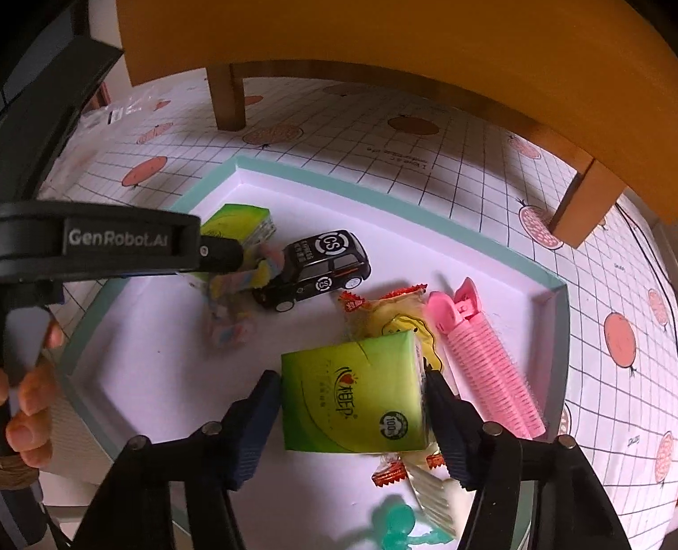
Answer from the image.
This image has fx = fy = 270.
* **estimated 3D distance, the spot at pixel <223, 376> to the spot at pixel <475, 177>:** 30.5 cm
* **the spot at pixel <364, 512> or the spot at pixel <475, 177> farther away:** The spot at pixel <475, 177>
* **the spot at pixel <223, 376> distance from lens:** 14.0 cm
